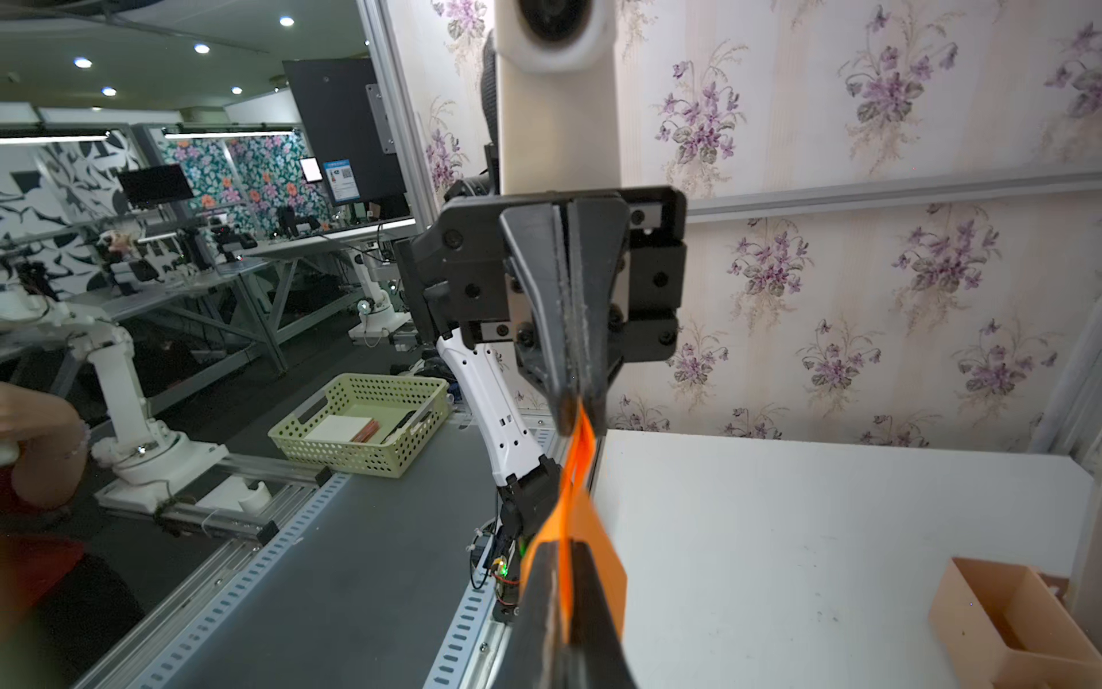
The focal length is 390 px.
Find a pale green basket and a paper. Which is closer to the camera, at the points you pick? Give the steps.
Pale green basket: at (384, 398), depth ≈ 91.2 cm
Paper: at (338, 168), depth ≈ 73.9 cm
Comparison: 73.9 < 91.2
Closer: paper
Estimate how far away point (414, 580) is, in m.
0.548
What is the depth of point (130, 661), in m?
0.507
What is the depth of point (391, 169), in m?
0.793
